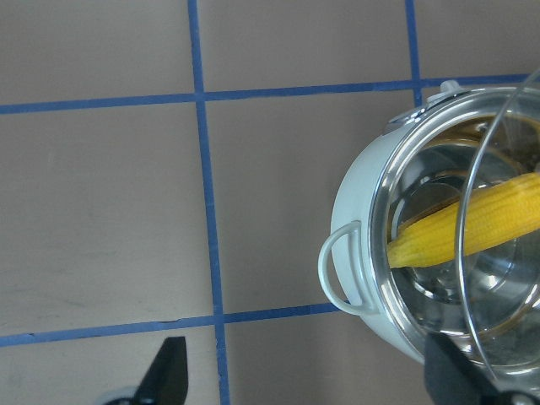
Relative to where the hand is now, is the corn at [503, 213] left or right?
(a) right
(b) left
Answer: a
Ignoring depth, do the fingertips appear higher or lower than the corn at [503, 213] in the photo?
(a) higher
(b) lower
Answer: b
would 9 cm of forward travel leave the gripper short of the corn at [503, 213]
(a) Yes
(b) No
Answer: a
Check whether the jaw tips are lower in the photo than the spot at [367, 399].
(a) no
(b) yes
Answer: a
